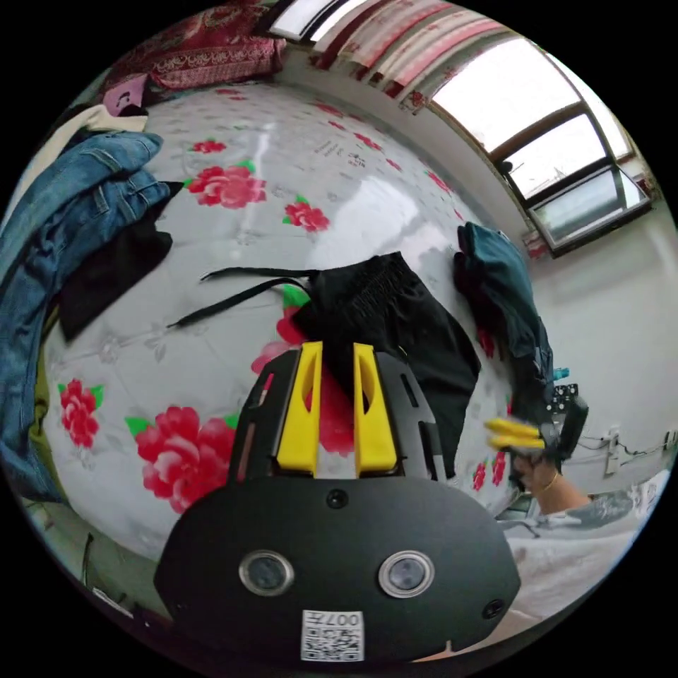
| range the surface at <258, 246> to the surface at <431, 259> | 42.0 centimetres |
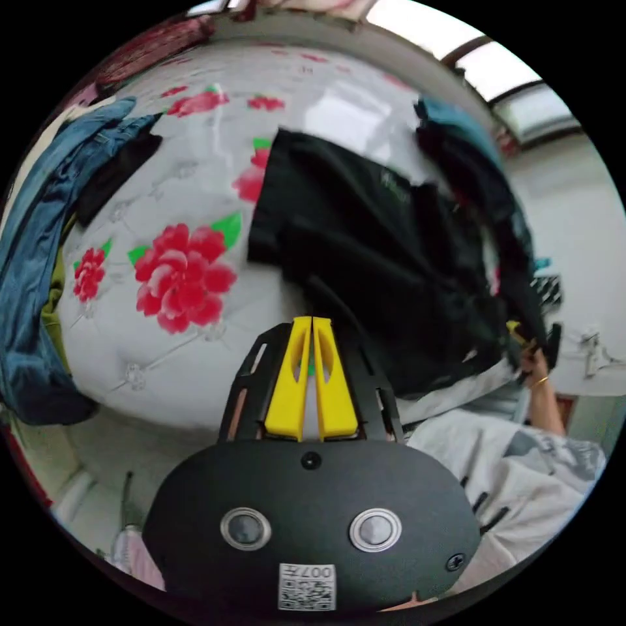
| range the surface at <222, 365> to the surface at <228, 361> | 0.8 centimetres |
